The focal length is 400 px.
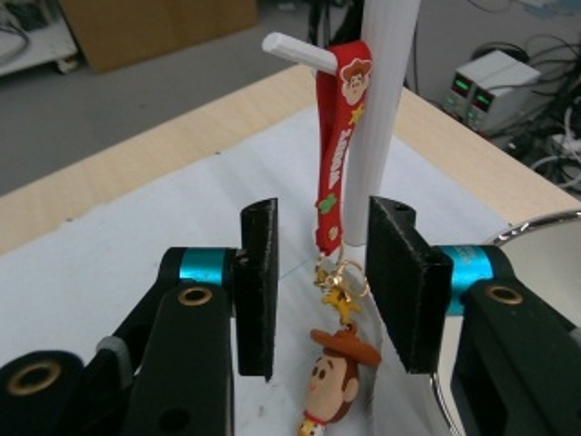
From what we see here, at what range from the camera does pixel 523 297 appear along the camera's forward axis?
0.220 ft

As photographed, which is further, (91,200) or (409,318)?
(91,200)

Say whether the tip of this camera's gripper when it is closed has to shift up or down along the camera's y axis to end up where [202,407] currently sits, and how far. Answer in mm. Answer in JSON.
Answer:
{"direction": "down", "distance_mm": 16}

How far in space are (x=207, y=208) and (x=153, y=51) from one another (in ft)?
5.13

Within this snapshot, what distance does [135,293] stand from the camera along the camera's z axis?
0.26 m

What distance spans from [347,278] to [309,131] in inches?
6.23

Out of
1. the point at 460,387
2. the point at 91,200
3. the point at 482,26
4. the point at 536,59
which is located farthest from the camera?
the point at 482,26

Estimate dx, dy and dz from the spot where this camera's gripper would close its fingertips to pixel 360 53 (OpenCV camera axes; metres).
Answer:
(0.020, -0.070, 0.040)

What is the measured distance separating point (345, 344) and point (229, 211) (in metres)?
0.14

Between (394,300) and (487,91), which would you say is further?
(487,91)

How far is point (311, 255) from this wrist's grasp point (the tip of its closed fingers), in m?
0.16

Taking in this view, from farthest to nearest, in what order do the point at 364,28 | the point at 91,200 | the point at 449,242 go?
the point at 91,200, the point at 449,242, the point at 364,28

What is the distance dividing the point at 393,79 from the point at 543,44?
1.80 m

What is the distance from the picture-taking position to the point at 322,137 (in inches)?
6.83

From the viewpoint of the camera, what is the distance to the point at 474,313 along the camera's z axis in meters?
0.07

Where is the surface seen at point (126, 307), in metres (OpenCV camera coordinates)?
(-0.106, 0.058, 0.253)

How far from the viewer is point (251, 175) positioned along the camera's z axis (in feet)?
1.05

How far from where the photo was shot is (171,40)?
1.62 m

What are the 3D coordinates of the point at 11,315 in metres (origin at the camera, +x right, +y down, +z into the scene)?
(-0.182, 0.063, 0.252)

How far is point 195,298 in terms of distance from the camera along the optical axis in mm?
69

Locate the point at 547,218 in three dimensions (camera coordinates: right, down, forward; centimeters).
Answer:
(10.7, 0.0, 16.6)

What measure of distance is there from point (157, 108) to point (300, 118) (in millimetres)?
1218

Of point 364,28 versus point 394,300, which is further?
point 364,28

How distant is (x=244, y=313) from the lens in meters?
0.08

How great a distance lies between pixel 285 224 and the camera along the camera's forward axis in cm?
28.8

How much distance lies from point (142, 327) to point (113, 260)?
0.23 m

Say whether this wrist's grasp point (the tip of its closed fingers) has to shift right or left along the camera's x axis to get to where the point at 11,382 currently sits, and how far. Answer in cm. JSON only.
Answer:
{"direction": "left", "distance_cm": 4.3}
